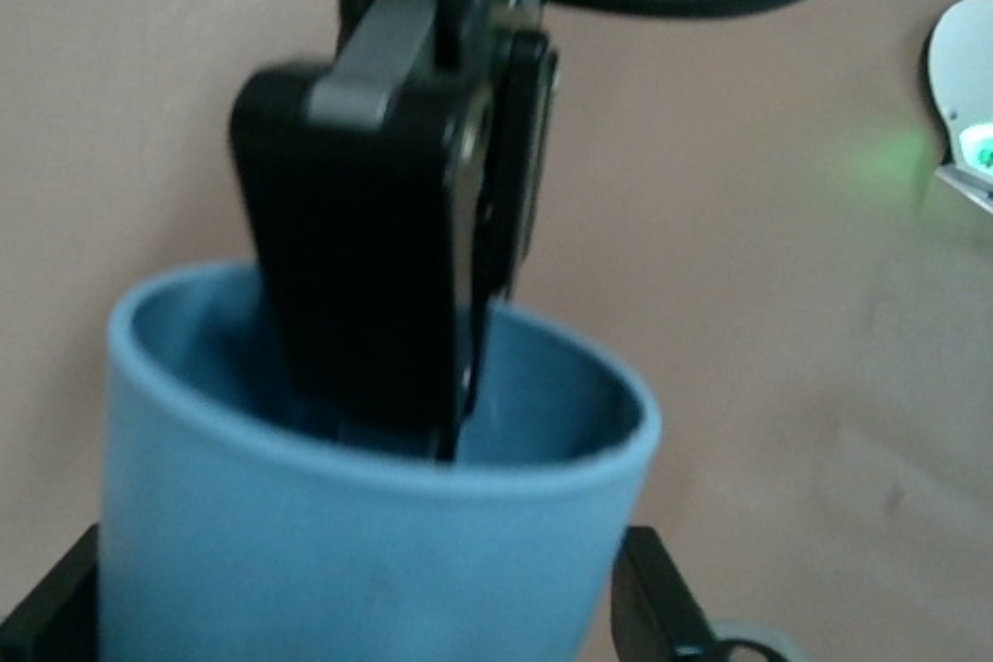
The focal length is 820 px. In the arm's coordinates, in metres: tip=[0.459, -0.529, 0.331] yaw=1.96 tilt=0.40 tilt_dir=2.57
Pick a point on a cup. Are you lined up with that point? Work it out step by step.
Cup: at (359, 597)
Spot straight below the gripper: (374, 575)
Error right in the image ≈ -0.019 m
Error up in the image ≈ 0.012 m (measured parallel to the ground, though from here the point appears below the landing spot)
Image right, in the arm's axes = (cos(yaw), sin(yaw)) = (cos(1.96), sin(1.96)) = (-0.379, 0.925)
Image up, in the arm's axes = (-sin(yaw), cos(yaw)) = (-0.925, -0.379)
Move = error right × image right + error up × image up = -0.019 × (-0.379, 0.925) + 0.012 × (-0.925, -0.379) = (-0.004, -0.022) m
Goal = tip + move = (0.459, -0.529) + (-0.004, -0.022) = (0.455, -0.551) m
Length of the move = √((-0.004)² + (-0.022)²) = 0.022 m
Lined up (within 0.02 m)? 0.022 ≥ 0.02, so no
